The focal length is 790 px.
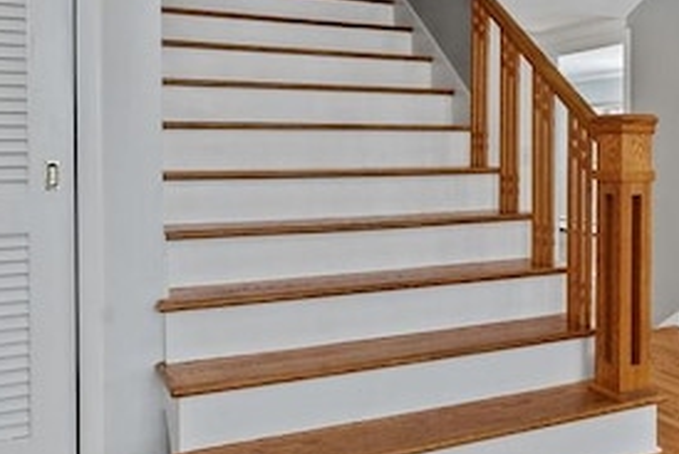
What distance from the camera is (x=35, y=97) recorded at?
245cm

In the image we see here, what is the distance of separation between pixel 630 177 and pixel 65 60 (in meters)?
1.82

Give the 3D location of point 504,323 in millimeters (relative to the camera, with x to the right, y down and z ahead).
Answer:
(619, 355, 2906)

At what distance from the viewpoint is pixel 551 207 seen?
120 inches

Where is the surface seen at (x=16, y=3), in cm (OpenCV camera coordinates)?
(-93, -66, 241)

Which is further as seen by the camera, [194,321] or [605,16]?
[605,16]

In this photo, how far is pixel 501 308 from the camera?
2919 millimetres

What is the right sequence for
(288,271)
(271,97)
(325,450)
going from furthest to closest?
(271,97) → (288,271) → (325,450)

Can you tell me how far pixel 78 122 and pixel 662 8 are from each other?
339cm

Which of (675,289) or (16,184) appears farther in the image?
(675,289)

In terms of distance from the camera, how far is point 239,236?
108 inches

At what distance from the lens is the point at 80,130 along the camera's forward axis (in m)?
2.48

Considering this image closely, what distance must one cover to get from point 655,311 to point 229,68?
2.87 metres

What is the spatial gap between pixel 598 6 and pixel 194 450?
3.42m

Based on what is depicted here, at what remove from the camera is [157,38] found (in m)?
2.54

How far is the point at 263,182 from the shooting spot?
305cm

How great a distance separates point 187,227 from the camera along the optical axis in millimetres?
2918

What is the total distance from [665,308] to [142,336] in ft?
10.5

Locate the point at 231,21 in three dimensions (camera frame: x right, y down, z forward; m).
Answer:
(-0.50, -0.98, 3.78)

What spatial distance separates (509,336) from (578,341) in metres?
0.26

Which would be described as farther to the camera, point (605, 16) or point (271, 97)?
point (605, 16)

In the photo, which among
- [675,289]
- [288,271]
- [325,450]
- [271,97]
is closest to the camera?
[325,450]

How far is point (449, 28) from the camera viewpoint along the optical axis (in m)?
3.94
